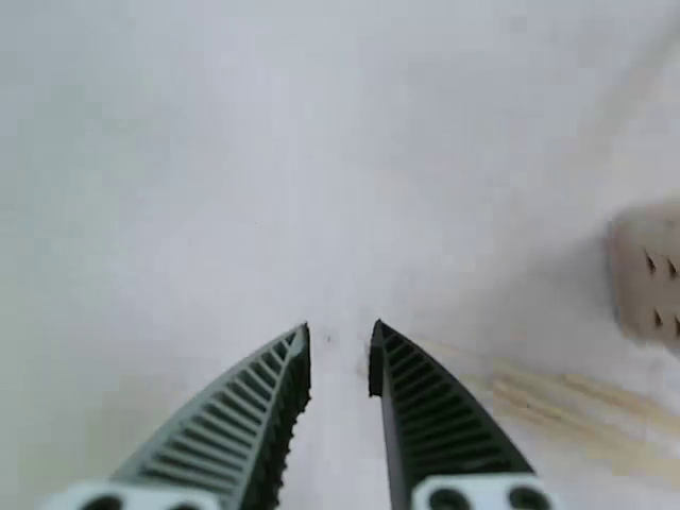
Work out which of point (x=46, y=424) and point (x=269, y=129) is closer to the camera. Point (x=269, y=129).
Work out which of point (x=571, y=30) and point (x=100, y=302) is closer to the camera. Point (x=571, y=30).
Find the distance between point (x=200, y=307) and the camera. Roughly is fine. 11in.
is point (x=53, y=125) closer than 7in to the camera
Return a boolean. False
